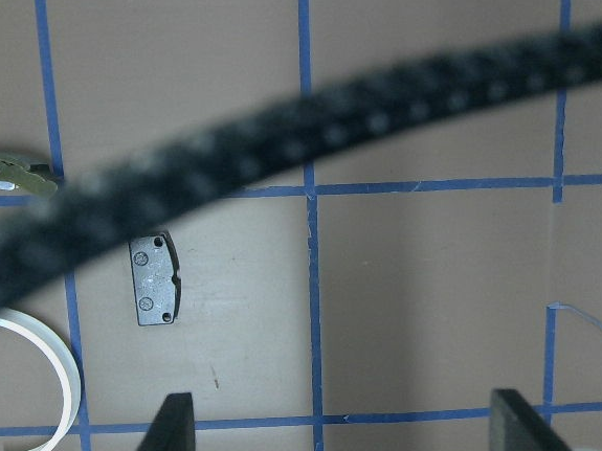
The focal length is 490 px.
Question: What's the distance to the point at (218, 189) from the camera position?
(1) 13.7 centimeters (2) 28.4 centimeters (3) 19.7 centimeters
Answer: (3)

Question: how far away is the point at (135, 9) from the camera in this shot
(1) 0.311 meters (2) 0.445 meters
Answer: (2)

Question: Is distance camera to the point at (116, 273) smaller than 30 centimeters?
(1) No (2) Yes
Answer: (1)

